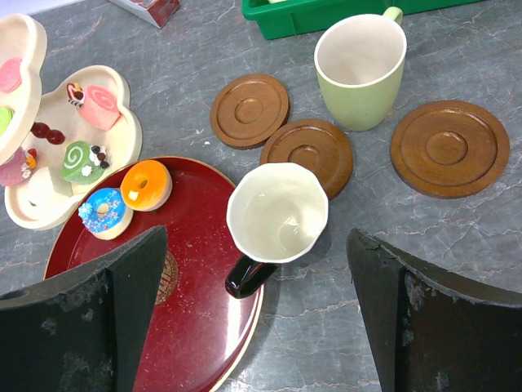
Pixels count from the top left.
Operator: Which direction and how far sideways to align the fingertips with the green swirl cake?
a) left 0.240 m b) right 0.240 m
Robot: a
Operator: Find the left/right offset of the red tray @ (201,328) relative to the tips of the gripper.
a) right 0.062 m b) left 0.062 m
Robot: b
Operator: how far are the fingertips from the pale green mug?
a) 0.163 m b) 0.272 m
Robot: b
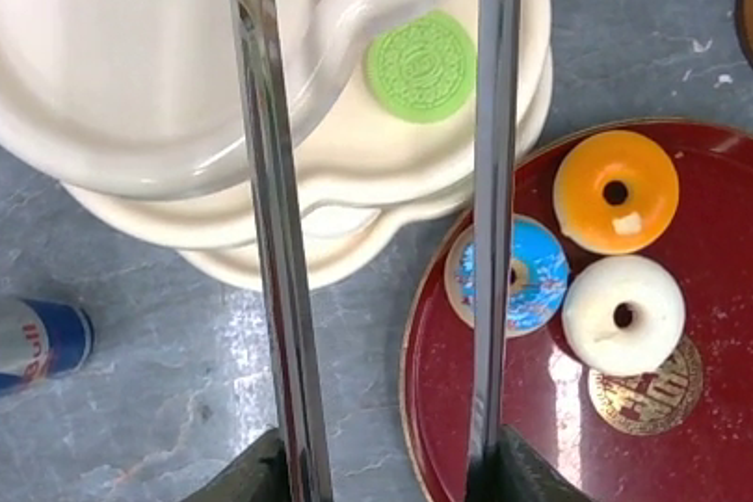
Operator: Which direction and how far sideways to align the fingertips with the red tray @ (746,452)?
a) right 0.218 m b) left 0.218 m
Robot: a
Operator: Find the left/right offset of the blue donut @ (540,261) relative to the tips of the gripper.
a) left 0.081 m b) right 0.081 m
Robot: b
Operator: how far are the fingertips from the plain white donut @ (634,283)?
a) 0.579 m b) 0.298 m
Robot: b
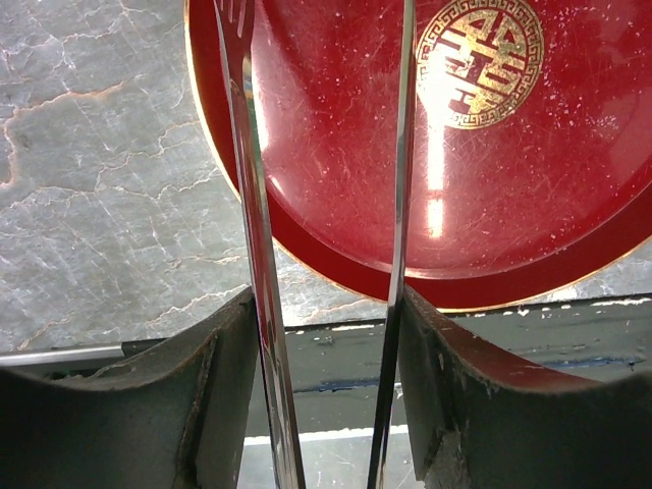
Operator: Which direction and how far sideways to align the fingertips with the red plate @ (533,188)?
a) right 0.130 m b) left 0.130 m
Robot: a
